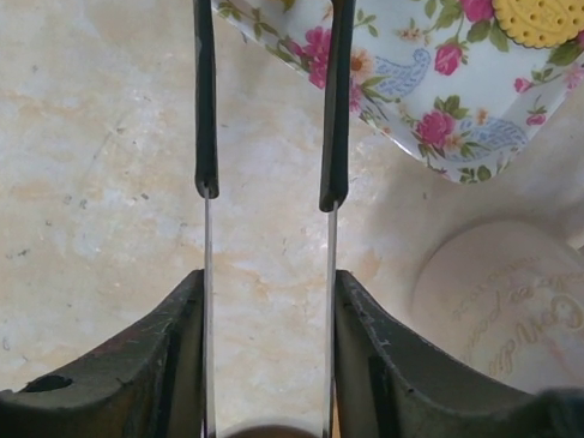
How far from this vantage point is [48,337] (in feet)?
0.85

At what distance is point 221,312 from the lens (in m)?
0.26

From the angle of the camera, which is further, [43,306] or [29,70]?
[43,306]

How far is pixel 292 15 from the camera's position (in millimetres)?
213

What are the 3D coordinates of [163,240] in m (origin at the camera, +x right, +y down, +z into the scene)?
(-0.061, 0.010, 0.247)

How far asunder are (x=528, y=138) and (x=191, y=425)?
7.52 inches

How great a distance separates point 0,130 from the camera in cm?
22.1

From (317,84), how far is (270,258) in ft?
0.29

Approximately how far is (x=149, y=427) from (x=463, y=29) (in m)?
0.21

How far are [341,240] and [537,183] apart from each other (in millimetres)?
101

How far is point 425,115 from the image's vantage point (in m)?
0.23

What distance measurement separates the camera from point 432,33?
221mm

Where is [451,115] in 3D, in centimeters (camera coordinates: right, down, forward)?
(7.3, -4.7, 23.5)

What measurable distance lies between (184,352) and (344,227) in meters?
0.17

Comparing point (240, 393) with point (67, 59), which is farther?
point (240, 393)

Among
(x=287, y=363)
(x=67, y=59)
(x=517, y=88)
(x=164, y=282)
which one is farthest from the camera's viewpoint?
(x=287, y=363)

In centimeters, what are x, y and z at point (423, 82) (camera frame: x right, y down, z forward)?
(5.8, -6.1, 22.9)

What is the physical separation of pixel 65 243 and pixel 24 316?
0.05m

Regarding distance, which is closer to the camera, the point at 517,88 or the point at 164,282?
the point at 517,88

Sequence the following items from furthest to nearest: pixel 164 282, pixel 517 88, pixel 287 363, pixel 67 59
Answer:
1. pixel 287 363
2. pixel 164 282
3. pixel 517 88
4. pixel 67 59

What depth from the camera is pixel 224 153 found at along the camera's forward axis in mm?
235

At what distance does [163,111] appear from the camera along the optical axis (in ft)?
0.74

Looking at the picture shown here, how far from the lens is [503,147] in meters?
0.23
